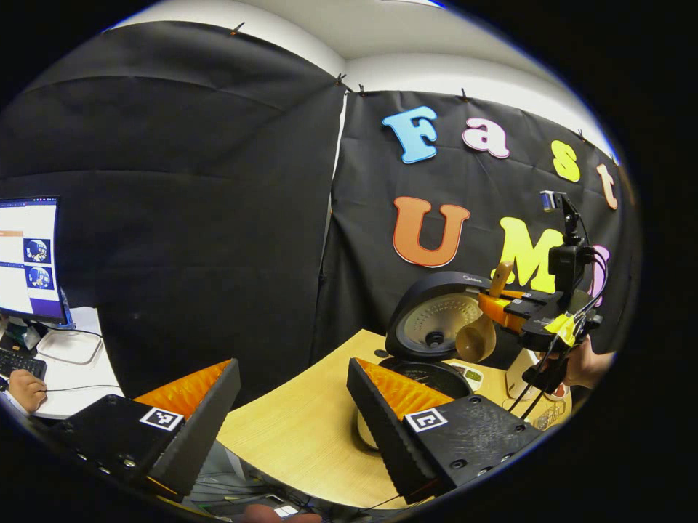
camera range to the desk at <304, 436> = 13.2in
pixel of the open rice cooker = <431, 341>
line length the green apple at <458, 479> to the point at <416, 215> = green apple not found
